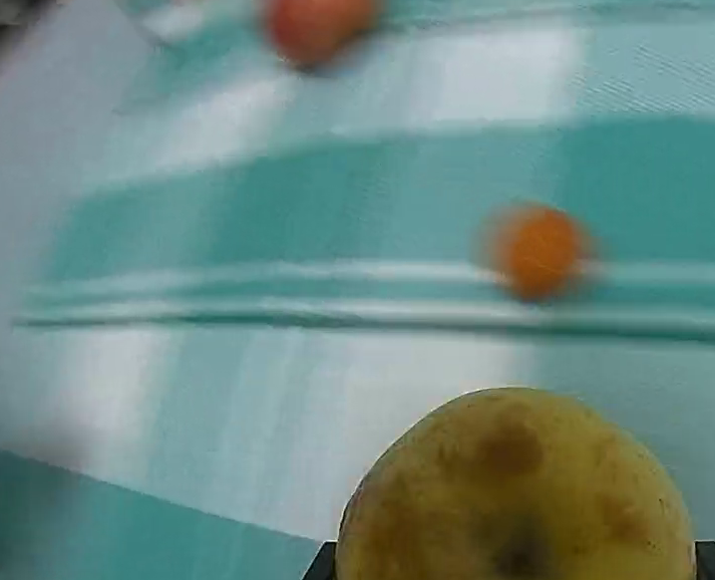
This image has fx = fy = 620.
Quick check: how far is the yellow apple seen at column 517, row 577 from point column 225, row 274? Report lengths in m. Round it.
0.23
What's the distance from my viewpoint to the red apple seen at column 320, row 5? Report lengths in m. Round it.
0.30
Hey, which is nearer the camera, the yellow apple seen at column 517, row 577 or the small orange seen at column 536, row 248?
yellow apple
